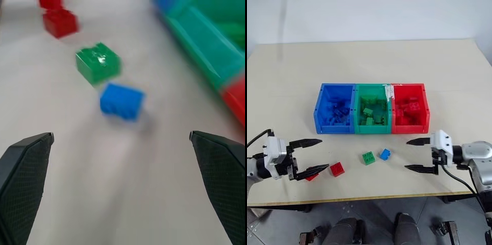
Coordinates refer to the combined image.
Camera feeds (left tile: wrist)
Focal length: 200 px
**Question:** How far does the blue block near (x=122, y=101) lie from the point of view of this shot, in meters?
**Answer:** The depth is 0.159 meters.

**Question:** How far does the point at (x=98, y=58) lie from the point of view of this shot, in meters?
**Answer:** The depth is 0.189 meters.

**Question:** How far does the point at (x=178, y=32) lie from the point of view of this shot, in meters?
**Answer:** The depth is 0.193 meters.

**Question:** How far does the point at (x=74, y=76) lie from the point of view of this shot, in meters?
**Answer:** The depth is 0.196 meters.

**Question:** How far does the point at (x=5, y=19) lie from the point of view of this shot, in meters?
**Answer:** The depth is 0.260 meters.

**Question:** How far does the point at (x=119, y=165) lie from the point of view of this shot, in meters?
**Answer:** The depth is 0.138 meters.

